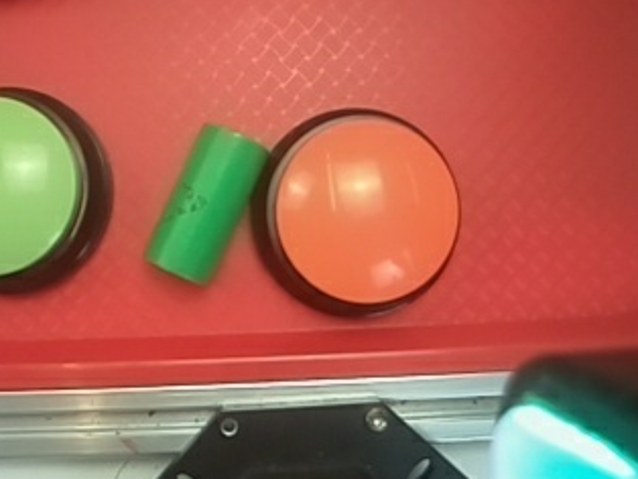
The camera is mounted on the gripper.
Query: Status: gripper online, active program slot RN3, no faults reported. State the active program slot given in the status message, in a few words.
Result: Slot RN3
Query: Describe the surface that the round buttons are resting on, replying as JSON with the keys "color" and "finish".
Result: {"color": "red", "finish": "textured"}
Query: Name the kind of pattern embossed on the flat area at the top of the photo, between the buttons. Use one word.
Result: crosshatch
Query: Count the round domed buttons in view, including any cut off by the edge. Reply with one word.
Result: two
Query: Work out how far the orange button at x=364, y=210 is from the camera's viewpoint. Report lengths in millimeters.
Result: 259 mm
Query: which one is more distant the point at x=557, y=179 or the green cylinder at x=204, y=201
Result: the point at x=557, y=179
